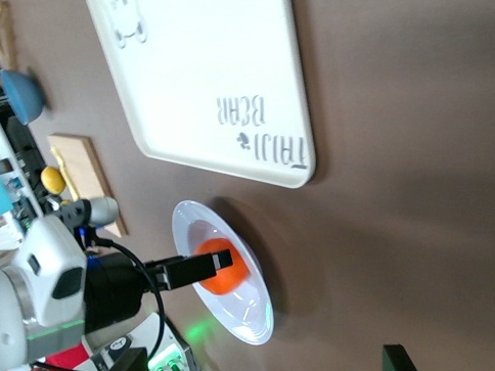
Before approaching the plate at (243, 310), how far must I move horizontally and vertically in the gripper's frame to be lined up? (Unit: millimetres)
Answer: 55 mm to the left / 132 mm down
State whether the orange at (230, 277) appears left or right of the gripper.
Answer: left
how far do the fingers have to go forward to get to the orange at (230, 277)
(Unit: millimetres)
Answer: ~333 mm
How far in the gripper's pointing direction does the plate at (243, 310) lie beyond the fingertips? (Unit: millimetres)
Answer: ~386 mm
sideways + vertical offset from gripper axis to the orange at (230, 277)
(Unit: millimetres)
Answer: 65 mm to the left / 68 mm down
